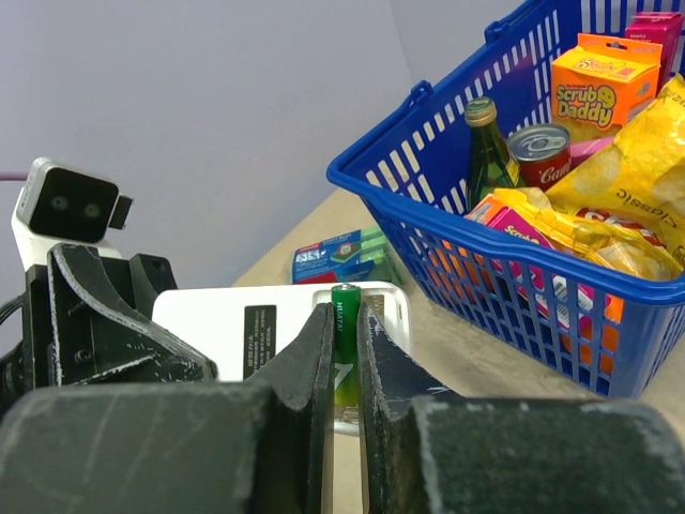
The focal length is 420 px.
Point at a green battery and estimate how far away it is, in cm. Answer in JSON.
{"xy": [346, 295], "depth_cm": 14.2}
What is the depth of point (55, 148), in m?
0.499
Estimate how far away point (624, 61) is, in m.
0.432
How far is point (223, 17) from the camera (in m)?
0.570
